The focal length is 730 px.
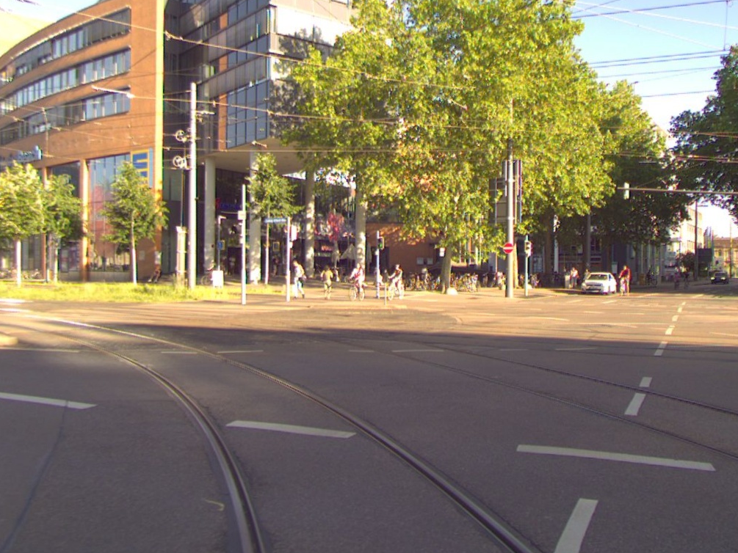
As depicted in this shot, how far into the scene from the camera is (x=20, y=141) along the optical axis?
72.7 m

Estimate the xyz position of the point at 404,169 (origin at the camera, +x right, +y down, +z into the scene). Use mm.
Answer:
(2140, -6238, 43862)

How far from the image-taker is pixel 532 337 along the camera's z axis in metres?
15.5

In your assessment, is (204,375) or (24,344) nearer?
(204,375)

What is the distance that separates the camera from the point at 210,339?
14.2 metres

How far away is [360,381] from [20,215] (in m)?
33.6

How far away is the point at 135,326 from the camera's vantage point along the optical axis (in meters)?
16.7

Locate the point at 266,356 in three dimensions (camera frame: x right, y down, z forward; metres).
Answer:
(-1.63, 1.22, 11.58)

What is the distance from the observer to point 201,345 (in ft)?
42.5

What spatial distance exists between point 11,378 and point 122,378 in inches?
49.5

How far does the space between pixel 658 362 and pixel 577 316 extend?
10.2 metres

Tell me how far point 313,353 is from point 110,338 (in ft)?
15.2

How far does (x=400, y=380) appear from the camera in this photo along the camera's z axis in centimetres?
933

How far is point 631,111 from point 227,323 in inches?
2491

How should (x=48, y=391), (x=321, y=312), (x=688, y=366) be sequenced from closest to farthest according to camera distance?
(x=48, y=391) < (x=688, y=366) < (x=321, y=312)

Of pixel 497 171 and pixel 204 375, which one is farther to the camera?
pixel 497 171

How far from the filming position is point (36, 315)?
1921cm

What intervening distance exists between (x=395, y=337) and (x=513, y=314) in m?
8.00

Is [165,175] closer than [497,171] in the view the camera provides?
No

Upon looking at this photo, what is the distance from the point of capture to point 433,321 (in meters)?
19.1

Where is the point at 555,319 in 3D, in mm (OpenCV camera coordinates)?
(5245, 1150, 20543)

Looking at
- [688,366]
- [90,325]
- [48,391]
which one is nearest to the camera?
[48,391]

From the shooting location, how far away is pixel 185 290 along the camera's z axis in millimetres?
31445
